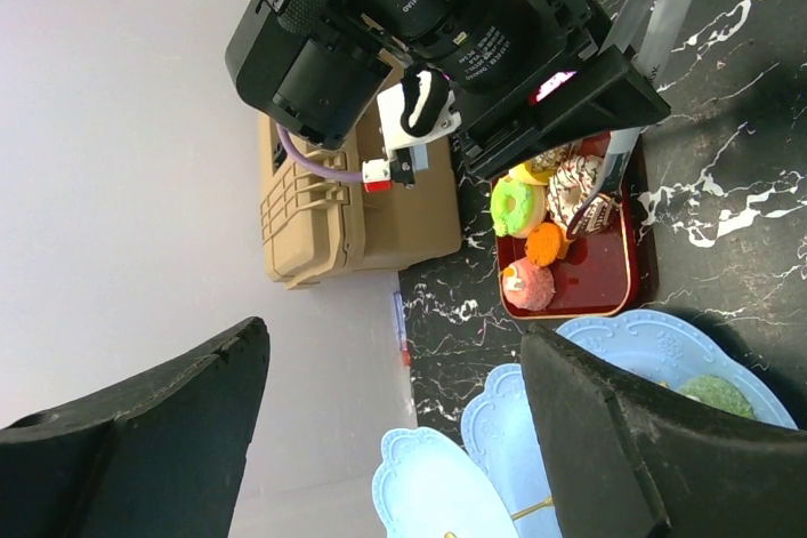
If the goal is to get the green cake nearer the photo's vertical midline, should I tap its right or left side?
right
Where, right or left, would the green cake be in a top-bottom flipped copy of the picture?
right
